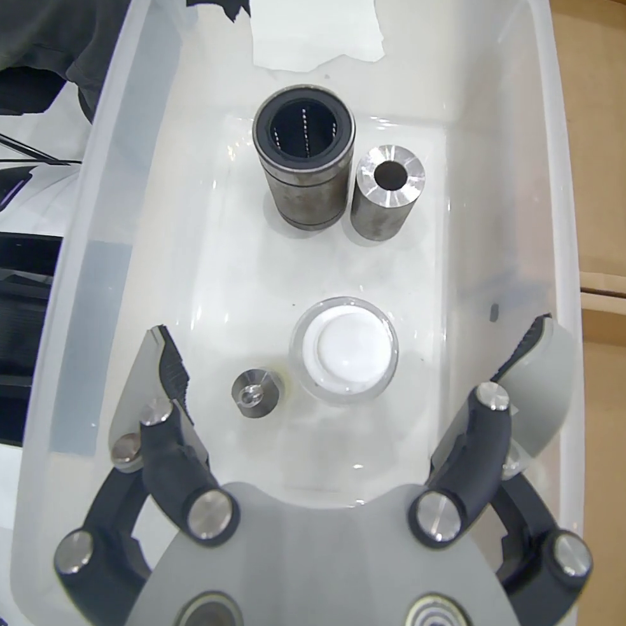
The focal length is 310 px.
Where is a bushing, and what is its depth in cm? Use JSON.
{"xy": [387, 200], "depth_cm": 16.5}
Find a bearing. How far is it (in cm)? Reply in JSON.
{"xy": [305, 163], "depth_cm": 14.7}
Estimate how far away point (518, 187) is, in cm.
14.1
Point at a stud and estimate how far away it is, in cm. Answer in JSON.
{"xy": [252, 392], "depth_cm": 15.3}
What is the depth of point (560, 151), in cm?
12.0
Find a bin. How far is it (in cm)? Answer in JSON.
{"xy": [555, 191], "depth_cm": 11.8}
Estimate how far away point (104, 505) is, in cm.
7.2
